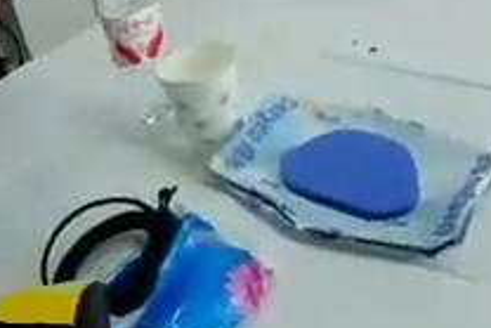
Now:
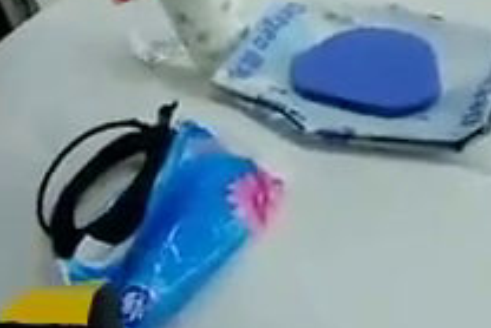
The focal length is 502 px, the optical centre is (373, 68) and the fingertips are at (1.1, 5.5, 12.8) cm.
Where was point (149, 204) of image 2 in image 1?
[156, 288]
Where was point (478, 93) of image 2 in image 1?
[452, 205]
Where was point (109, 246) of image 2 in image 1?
[114, 317]
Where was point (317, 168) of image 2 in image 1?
[306, 262]
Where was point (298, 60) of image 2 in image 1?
[288, 156]
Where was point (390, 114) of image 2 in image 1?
[372, 218]
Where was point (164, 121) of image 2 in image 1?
[164, 205]
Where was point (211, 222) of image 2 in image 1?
[210, 307]
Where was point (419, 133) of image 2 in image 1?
[398, 238]
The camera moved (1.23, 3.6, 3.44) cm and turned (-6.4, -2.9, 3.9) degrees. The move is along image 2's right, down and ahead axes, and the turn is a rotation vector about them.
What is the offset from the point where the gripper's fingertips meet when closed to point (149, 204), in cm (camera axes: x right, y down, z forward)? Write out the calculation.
Match in image 1: (156, 288)
Lens distortion: too large to triangulate
Depth ≈ 24.6 cm
Right of the camera ≈ -12.2 cm
Down from the camera ≈ 7.4 cm
From the fingertips = (right, down, depth) − fingertips = (-12.2, 7.4, 24.6) − (1.1, 5.5, 12.8) = (-13.3, 1.9, 11.8) cm
Is that point where the fingertips would close? no
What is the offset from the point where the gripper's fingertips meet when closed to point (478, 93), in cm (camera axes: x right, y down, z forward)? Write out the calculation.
Match in image 1: (452, 205)
Lens distortion: too large to triangulate
Depth ≈ 29.4 cm
Right of the camera = (x − centre x) × depth ÷ focal length = (478 − 373) × 29.4 ÷ 502 = 6.1 cm
Down from the camera = (y − centre y) × depth ÷ focal length = (93 − 68) × 29.4 ÷ 502 = 1.5 cm
From the fingertips = (right, down, depth) − fingertips = (6.1, 1.5, 29.4) − (1.1, 5.5, 12.8) = (5.0, -4.0, 16.6) cm
Is that point where the fingertips would close? no
